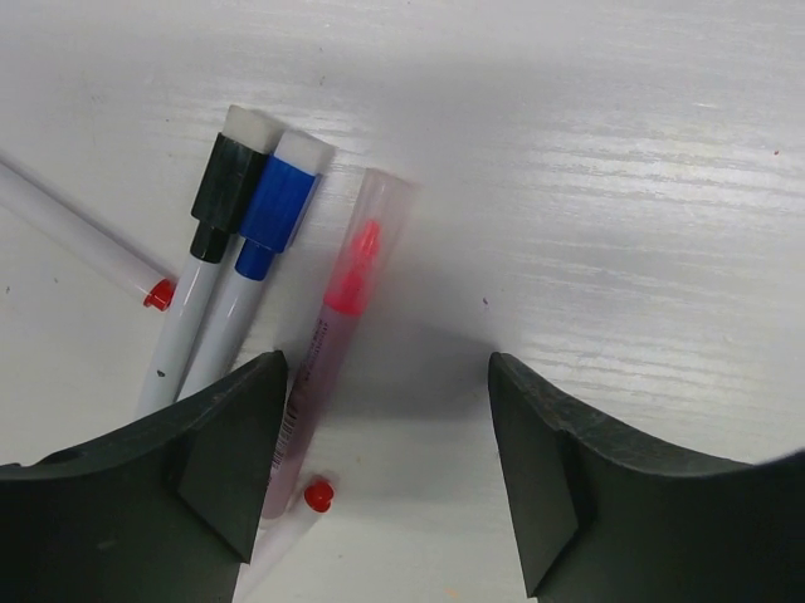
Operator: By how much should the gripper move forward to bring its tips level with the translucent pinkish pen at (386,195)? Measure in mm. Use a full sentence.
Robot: Moving straight along its axis, the tool tip reaches the level of the translucent pinkish pen after 26 millimeters.
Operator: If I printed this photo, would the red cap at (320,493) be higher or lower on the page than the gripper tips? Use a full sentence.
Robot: In the photo, the red cap at (320,493) appears lower than the gripper tips.
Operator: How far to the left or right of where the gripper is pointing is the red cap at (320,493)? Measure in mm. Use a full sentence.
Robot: Centering the tool tip on the red cap at (320,493) calls for a sideways translation of 22 millimeters left.
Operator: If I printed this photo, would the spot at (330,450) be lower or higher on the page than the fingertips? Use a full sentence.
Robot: In the photo, the spot at (330,450) appears lower than the fingertips.
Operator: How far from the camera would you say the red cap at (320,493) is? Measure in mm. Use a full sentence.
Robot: Along the camera's viewing axis, the red cap at (320,493) is 161 millimeters out.
